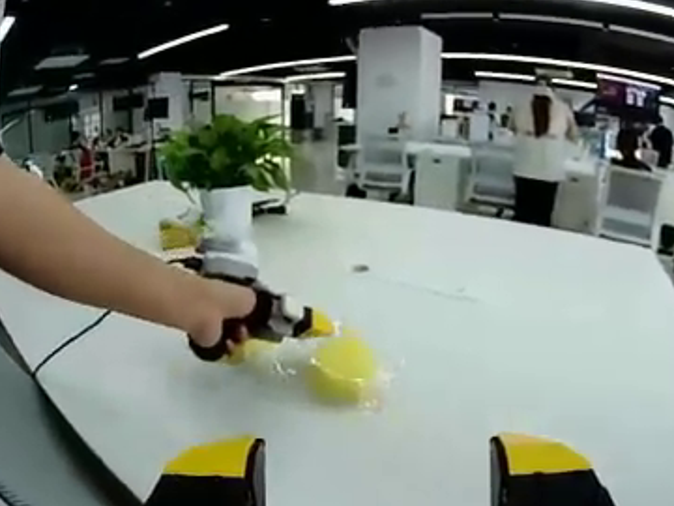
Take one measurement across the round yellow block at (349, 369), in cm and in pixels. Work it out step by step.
Physical size ≈ 7.5 cm
Edges: (314, 362), (376, 375)
Size in the image = √((376 - 314)² + (375 - 362)²) = 63 px
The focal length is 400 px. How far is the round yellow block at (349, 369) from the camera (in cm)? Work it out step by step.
Distance = focal length × physical size / size in the image = 400 × 7.5 / 63 = 47.6 cm
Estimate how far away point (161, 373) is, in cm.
45.9
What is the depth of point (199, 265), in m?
0.421
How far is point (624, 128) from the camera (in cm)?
237.2
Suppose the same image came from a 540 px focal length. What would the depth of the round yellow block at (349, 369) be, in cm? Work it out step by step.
Distance = focal length × physical size / size in the image = 540 × 7.5 / 63 = 64.3 cm
